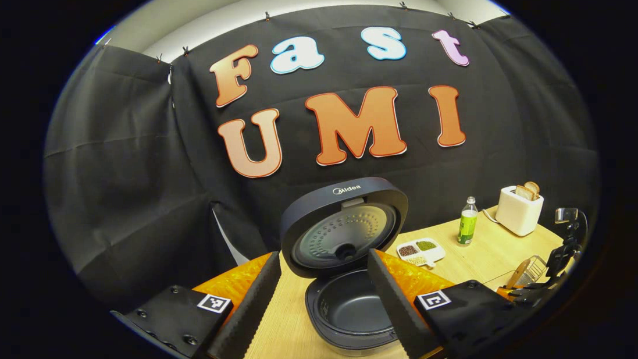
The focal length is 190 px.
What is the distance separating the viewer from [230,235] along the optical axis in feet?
3.243

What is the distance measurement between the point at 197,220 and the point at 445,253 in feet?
3.562

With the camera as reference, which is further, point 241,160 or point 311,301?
point 241,160

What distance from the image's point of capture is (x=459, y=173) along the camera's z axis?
622 mm

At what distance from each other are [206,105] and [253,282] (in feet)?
3.315

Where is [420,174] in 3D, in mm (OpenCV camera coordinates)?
(405, -21, 660)

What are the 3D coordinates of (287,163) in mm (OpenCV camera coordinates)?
(-135, -79, 784)

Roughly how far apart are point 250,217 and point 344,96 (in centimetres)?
86.1

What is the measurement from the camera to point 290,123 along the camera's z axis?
72.2cm

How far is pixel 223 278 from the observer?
91mm

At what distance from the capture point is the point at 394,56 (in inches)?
21.77

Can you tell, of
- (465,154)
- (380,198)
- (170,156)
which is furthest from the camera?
(170,156)

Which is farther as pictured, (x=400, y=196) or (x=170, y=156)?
(x=170, y=156)

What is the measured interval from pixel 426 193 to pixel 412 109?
0.390 metres

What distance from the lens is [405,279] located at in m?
0.091

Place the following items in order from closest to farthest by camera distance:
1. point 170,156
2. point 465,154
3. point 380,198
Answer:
point 380,198, point 465,154, point 170,156

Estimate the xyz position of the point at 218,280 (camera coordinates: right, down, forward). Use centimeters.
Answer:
(-6.3, 7.3, 8.8)

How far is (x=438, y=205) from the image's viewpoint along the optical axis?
26.57 inches

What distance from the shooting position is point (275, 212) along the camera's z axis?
88.6 centimetres

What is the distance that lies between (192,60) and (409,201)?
1470mm

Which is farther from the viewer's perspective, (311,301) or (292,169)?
(292,169)

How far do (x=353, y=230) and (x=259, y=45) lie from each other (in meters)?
0.966

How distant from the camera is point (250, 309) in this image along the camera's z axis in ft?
0.230
